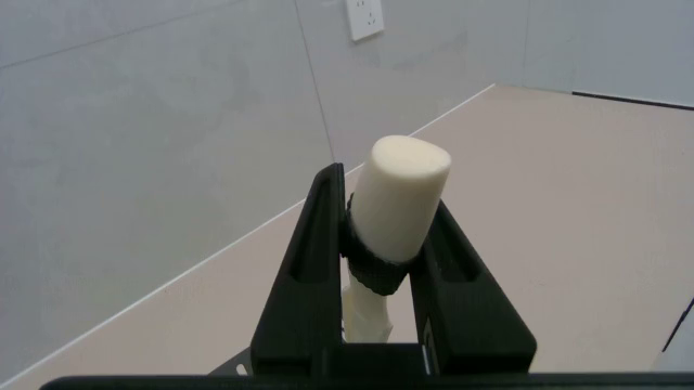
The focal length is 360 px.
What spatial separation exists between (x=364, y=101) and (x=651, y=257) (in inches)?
22.79

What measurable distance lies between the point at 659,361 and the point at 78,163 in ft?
2.48

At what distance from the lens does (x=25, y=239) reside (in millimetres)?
472

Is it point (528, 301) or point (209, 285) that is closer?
point (528, 301)

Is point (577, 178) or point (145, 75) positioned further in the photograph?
point (577, 178)

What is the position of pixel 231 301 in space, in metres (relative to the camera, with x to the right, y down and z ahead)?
(-0.183, 0.166, 0.576)

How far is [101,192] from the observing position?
0.51m

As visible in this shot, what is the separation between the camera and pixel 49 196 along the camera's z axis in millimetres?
474

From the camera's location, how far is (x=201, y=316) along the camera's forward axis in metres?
0.56

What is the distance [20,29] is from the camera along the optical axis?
16.16 inches

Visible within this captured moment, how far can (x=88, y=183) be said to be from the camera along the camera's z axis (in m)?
0.50

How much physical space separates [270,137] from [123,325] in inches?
15.79

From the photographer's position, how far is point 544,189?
676 mm

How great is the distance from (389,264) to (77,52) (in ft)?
1.78

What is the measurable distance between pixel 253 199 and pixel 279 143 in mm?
120

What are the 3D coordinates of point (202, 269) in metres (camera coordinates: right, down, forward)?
(-0.262, 0.129, 0.656)

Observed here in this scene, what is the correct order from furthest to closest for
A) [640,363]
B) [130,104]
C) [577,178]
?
[577,178] > [130,104] > [640,363]

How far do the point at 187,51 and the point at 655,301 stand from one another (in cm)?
73.0

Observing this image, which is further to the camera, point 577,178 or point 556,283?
point 577,178

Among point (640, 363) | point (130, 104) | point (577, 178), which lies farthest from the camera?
point (577, 178)

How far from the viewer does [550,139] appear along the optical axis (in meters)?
0.82

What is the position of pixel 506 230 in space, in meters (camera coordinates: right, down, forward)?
(0.275, 0.052, 0.599)

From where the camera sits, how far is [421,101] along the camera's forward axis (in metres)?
0.93
